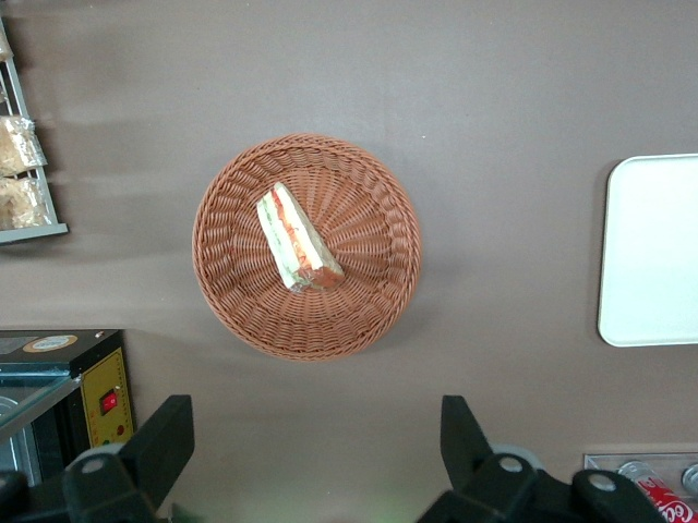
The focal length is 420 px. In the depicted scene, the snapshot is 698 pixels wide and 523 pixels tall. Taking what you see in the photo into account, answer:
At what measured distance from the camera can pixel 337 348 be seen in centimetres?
57.2

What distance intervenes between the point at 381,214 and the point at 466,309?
7.30 inches

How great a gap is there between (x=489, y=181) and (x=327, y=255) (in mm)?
241

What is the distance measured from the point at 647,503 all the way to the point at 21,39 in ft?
2.47

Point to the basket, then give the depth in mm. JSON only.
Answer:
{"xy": [371, 300], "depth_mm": 586}

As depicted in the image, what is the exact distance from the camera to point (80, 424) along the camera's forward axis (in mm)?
529

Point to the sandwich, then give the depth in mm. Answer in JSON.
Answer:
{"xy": [297, 240], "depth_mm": 492}

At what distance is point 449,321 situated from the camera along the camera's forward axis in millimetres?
609

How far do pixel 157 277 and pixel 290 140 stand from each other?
0.28 m

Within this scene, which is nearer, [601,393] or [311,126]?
[311,126]

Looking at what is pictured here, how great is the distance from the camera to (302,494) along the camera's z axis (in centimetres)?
67.5

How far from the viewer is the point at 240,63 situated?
544 millimetres

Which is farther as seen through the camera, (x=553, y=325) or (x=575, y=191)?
(x=553, y=325)

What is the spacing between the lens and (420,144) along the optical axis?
0.56m

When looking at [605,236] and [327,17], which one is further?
[605,236]

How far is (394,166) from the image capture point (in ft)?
1.85

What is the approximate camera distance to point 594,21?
52.3 centimetres

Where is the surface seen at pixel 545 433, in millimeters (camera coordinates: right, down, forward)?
(295, 253, 641)

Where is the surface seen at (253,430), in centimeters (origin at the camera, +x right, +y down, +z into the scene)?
(-15.3, 25.4, 65.4)
